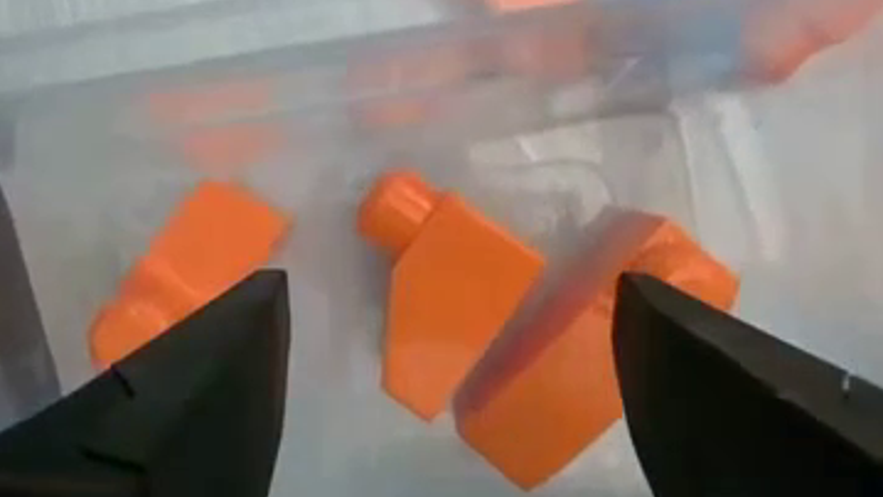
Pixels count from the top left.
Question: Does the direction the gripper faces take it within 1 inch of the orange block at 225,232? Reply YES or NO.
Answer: NO

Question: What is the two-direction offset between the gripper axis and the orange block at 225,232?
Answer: 2 inches to the left, 2 inches down

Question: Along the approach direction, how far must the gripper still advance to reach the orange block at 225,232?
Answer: 5 inches

